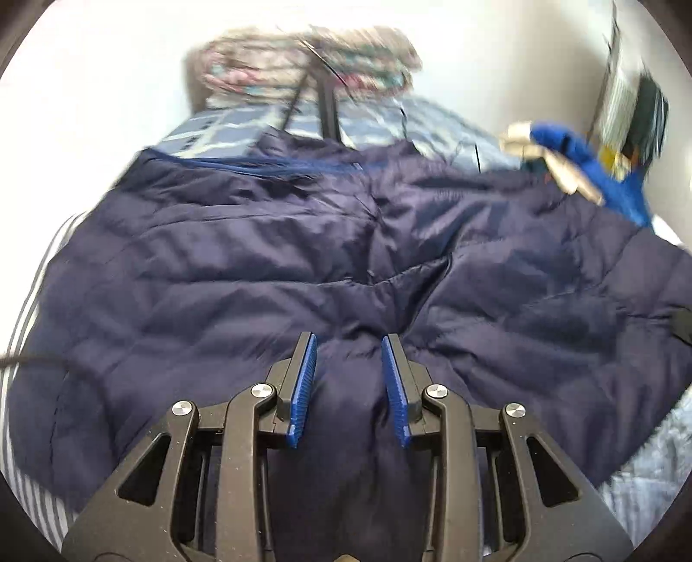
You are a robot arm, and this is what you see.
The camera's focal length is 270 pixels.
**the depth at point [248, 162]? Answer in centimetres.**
25.0 cm

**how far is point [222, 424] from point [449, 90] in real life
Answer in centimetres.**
164.9 cm

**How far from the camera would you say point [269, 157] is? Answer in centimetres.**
26.3 cm

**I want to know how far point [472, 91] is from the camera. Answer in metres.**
1.151 m

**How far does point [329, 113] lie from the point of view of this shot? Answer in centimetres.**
31.5 cm

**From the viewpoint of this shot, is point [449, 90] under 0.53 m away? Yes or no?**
no

